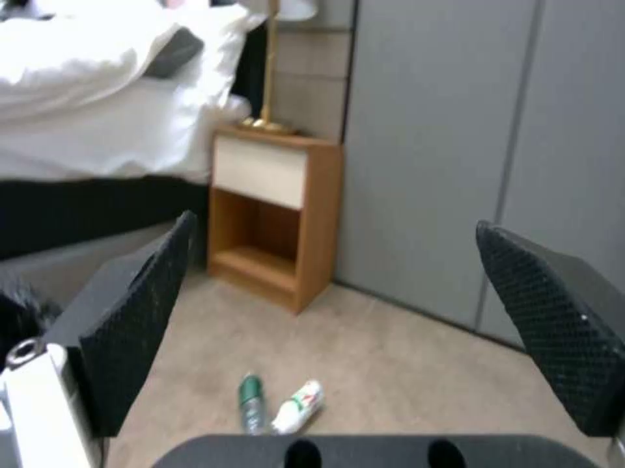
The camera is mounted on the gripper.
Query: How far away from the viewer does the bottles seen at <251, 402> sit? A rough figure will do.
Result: 61 cm
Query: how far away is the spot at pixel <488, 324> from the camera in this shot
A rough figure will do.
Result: 105 cm
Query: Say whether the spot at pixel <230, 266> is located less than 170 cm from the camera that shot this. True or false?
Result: true
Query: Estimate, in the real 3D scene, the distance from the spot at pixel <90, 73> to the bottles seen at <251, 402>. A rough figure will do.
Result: 64 cm
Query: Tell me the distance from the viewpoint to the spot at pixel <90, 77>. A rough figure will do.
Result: 70 cm
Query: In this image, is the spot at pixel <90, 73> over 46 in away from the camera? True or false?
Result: false
